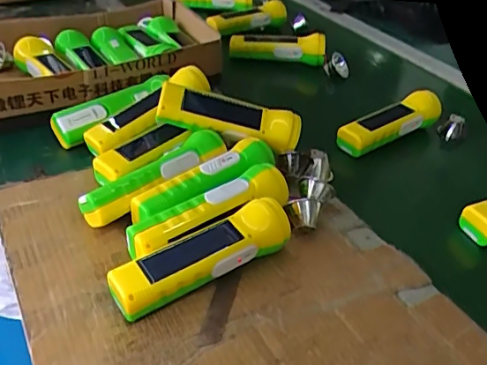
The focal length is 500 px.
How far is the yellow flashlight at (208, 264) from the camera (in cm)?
43.9
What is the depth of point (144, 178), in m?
0.50
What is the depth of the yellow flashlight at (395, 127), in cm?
68.6
